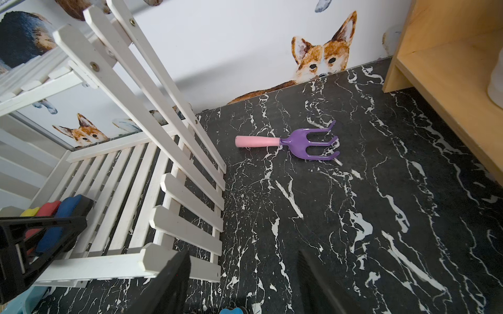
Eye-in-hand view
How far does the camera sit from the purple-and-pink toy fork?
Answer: 36.0 cm
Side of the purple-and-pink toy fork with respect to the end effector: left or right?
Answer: right
